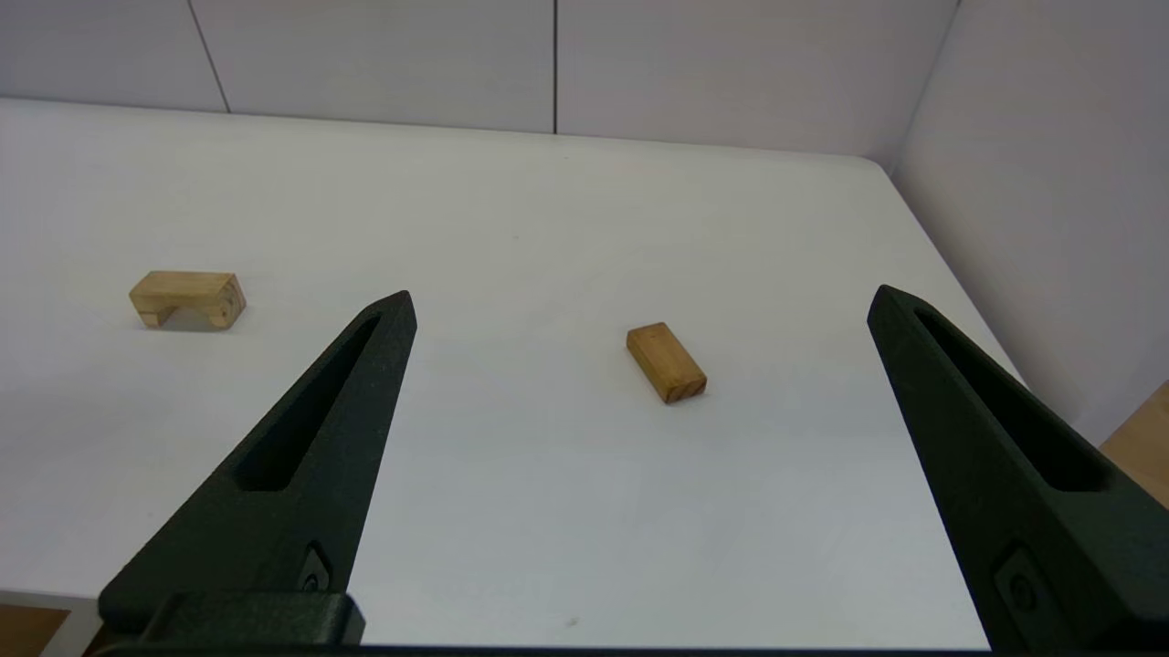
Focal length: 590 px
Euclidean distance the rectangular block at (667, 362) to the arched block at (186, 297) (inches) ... 12.4
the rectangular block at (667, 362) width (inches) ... 1.2
